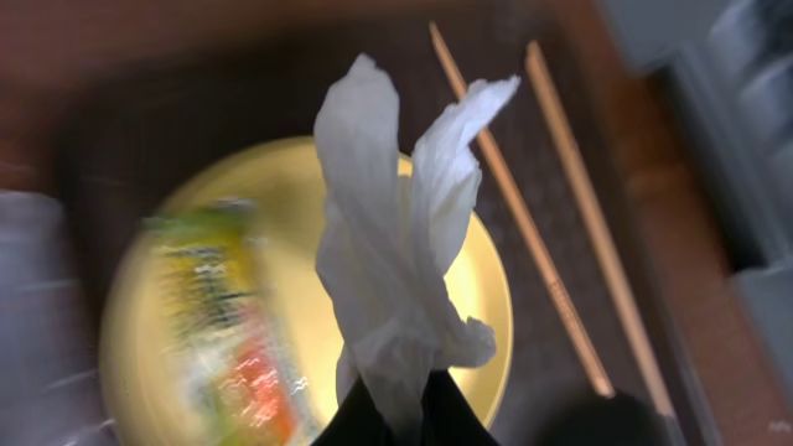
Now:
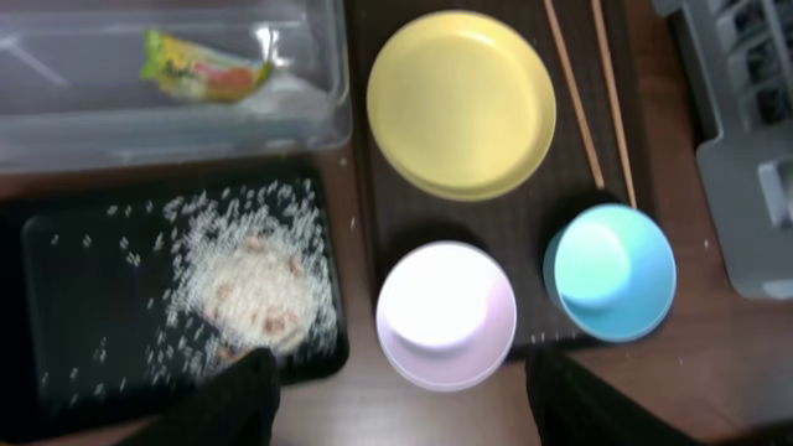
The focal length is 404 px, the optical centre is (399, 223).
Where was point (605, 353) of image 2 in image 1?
out of view
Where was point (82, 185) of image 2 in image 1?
out of view
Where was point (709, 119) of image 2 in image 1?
[744, 229]
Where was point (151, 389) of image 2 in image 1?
out of view
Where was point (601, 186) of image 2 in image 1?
[608, 391]
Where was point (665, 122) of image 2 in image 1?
[677, 239]
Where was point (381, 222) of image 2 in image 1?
out of view
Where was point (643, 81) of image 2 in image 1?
[631, 180]
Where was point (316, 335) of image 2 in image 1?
out of view
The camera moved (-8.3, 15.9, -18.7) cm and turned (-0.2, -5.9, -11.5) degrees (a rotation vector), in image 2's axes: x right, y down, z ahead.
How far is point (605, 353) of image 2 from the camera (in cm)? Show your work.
Match in image 1: out of view, so can't triangulate
Depth by eye: about 40.0 cm
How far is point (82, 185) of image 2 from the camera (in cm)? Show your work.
Match in image 1: out of view, so can't triangulate
Depth by eye: about 34.5 cm
